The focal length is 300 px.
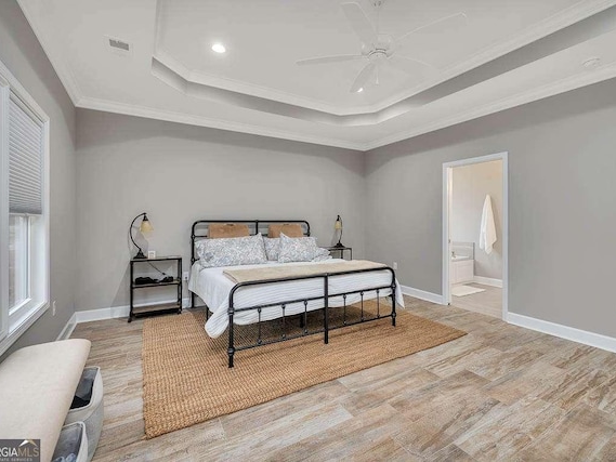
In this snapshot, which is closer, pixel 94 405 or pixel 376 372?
pixel 94 405

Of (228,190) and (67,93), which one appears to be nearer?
(67,93)

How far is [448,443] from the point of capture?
1749mm

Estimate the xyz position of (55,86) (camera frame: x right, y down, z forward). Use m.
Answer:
(-2.40, -1.38, 2.97)

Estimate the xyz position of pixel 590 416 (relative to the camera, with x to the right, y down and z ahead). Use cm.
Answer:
(189, 124, 196)

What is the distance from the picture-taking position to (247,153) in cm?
490

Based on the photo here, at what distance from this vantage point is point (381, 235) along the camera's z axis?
575 centimetres

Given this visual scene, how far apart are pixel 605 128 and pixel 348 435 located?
371 centimetres

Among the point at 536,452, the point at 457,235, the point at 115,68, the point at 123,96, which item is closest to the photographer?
the point at 536,452

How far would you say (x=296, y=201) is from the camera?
5374 mm

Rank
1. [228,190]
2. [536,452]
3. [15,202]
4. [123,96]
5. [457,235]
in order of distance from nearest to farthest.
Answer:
[536,452] → [15,202] → [123,96] → [228,190] → [457,235]

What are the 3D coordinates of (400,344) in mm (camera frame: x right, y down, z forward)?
(952, 1172, 3094)

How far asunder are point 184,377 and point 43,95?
263 centimetres

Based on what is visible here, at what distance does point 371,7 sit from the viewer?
7.89ft

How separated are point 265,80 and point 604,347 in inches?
185

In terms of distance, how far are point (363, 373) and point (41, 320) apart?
8.82ft

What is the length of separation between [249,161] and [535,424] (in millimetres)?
4531

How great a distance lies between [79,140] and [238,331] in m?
3.09

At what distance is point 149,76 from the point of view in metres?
3.27

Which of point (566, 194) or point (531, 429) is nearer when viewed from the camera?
point (531, 429)

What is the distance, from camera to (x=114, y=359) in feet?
9.41

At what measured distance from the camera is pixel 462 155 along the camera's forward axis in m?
4.25

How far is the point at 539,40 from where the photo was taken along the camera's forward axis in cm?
270
